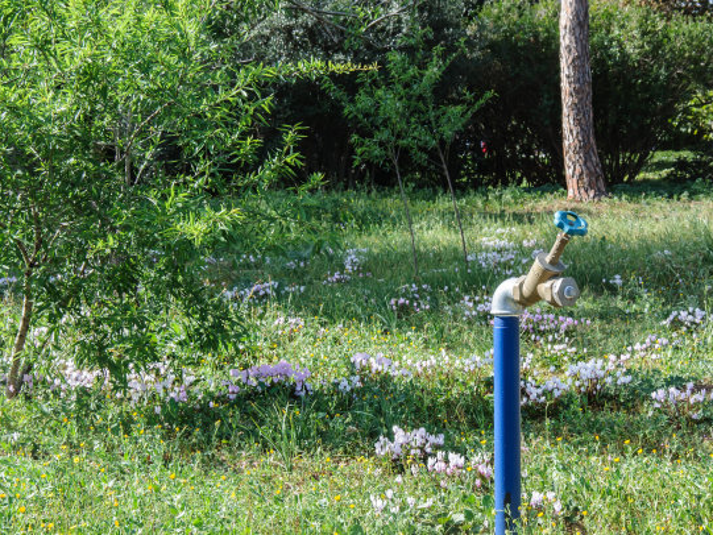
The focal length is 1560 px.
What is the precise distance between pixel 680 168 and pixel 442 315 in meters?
19.3

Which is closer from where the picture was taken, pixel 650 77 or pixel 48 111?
pixel 48 111

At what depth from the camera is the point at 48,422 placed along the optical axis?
27.2 ft

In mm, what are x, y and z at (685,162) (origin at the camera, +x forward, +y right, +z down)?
(30536, 6450, -2051)

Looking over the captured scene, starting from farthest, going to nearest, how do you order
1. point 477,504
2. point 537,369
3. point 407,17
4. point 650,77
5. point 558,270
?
point 650,77 → point 407,17 → point 537,369 → point 477,504 → point 558,270

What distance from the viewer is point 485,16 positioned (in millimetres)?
29389

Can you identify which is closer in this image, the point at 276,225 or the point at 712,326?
the point at 276,225

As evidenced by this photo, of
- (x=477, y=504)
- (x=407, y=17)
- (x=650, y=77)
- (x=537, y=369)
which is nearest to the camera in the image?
(x=477, y=504)

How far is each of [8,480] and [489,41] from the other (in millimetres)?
22892

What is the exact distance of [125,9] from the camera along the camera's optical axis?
7.99m

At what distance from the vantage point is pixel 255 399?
29.4 feet

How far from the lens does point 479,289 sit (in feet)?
45.4

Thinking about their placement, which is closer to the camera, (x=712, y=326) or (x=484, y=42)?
(x=712, y=326)

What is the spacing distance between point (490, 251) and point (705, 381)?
23.8 ft

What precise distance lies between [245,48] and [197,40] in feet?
57.3

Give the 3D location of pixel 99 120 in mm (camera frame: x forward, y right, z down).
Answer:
(8188, -1352, -773)

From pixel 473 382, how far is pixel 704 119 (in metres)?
20.2

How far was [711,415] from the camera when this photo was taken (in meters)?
8.18

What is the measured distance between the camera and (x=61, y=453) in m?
7.47

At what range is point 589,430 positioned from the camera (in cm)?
818

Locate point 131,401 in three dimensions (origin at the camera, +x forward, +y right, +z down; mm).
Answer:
(9001, -1303, 773)

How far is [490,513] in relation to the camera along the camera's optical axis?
20.1ft

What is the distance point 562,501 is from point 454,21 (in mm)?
20719
